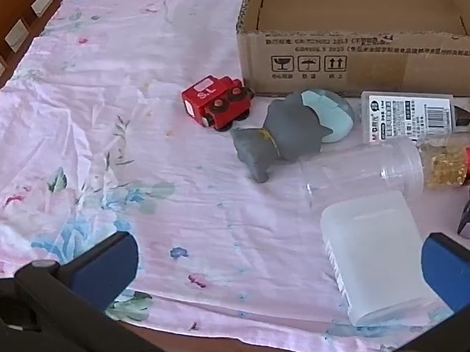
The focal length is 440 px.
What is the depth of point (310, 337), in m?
0.272
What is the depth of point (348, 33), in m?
0.363
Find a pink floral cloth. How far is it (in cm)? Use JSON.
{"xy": [80, 103], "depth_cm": 42.1}
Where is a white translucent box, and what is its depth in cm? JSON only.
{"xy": [372, 257], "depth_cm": 28.3}
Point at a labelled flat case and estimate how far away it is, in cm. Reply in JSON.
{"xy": [408, 114], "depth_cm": 37.7}
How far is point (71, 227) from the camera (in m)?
0.331
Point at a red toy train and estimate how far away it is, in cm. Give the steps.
Location: (217, 99)
Edges: (191, 119), (244, 84)
Size in pixels = sqrt((244 - 191)^2 + (119 - 84)^2) = 64 px
True size: about 5.8 cm
Distance from the camera = focal length * true size / size in pixels = 440 * 5.8 / 64 = 39.9 cm
